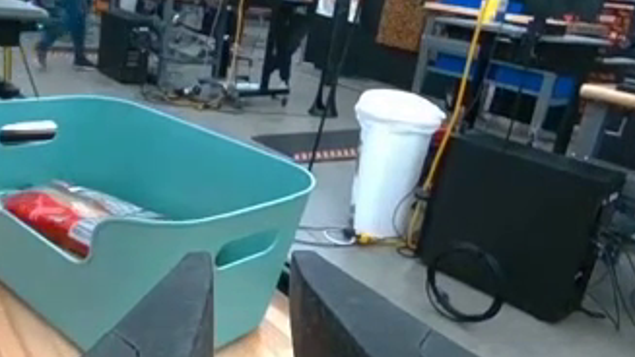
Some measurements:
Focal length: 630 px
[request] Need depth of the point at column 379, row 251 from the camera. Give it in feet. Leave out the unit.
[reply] 9.3
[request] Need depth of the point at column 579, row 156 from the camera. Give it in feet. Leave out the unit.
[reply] 9.3
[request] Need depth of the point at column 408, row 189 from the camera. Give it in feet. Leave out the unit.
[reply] 9.3
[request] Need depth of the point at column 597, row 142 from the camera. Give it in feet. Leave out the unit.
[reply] 9.2
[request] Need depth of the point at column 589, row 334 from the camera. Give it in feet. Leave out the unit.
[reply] 8.2
